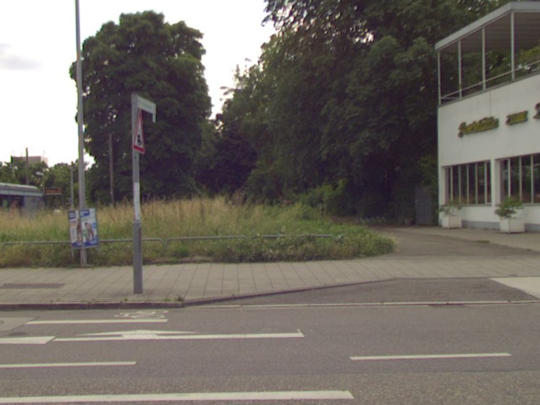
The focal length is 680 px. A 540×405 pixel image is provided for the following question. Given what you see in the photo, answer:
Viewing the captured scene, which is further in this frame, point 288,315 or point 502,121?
point 502,121

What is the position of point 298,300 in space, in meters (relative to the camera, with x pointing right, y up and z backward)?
(0.44, -1.56, -11.24)

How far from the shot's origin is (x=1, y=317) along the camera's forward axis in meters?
10.2

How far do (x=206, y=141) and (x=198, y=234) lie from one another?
160 feet

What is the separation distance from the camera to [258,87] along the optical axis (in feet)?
181

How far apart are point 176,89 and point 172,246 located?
4854 cm

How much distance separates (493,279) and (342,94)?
74.8 ft

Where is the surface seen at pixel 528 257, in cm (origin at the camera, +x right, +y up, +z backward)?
(572, -122, -1624)

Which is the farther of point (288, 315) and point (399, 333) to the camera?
point (288, 315)

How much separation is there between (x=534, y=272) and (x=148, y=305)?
780 cm

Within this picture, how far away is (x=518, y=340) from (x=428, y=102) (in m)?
23.8

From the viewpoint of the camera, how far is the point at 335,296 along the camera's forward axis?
38.3ft

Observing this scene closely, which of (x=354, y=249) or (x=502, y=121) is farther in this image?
(x=502, y=121)

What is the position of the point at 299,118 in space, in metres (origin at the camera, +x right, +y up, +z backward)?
(1.60, 4.63, -39.29)

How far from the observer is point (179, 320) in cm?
940

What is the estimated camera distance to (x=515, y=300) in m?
11.1

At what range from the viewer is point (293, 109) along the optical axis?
34763 mm

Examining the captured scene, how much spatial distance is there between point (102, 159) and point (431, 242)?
148ft

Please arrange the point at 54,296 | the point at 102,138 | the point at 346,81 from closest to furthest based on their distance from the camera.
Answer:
the point at 54,296, the point at 346,81, the point at 102,138

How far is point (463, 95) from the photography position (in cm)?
2978

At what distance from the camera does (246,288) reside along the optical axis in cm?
1234

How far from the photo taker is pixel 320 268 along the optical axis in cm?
1488

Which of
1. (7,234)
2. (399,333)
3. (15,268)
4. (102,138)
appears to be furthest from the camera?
(102,138)
